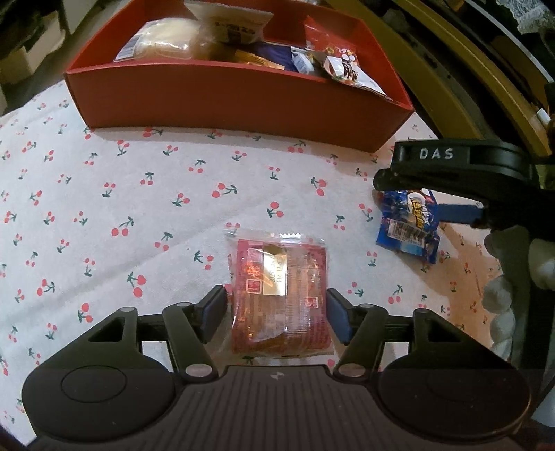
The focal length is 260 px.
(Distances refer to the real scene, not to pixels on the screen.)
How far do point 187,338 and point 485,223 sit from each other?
0.227 m

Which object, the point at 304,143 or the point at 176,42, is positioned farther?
the point at 304,143

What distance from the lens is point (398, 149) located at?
0.444 feet

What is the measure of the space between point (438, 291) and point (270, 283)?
16.6 cm

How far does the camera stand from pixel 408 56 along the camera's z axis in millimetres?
313

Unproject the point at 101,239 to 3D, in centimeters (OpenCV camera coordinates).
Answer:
(-12.2, 0.3, 15.1)

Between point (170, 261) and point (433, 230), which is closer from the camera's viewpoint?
point (170, 261)

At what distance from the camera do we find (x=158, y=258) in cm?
15.7

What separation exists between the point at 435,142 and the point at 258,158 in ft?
0.434

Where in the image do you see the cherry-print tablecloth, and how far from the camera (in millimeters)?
(139,208), 165 millimeters

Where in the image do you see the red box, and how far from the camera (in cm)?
(243,101), 17.2 cm

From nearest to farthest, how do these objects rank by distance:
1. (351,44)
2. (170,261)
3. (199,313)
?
(199,313), (170,261), (351,44)

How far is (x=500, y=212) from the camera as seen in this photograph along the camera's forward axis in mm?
139

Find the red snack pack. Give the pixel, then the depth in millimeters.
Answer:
(279, 295), 135 millimeters

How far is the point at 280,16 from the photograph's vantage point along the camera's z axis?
0.764 ft

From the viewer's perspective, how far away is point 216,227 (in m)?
0.174

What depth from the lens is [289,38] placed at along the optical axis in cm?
26.4

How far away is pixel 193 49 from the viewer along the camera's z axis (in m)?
0.147

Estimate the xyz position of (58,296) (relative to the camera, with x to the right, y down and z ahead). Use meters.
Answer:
(-0.152, 0.043, 0.128)

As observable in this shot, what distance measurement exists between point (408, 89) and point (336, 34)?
0.184 metres
